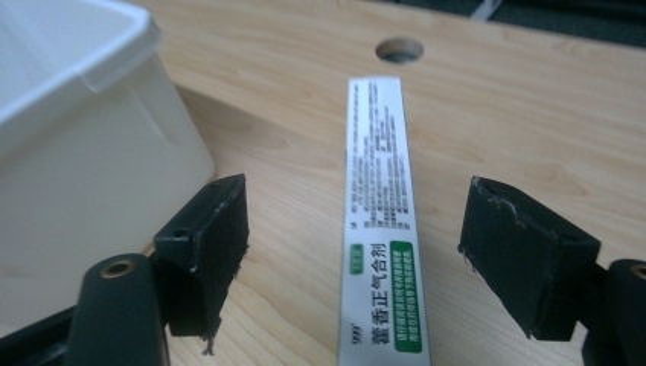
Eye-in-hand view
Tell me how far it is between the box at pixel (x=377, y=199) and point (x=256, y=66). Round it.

28 cm

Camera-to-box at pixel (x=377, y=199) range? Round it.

13 cm

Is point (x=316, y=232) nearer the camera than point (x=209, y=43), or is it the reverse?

point (x=316, y=232)

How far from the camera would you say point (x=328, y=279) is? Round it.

21 cm

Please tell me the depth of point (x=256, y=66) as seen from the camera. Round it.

36 cm

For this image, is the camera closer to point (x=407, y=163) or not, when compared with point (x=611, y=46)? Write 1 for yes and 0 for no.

1

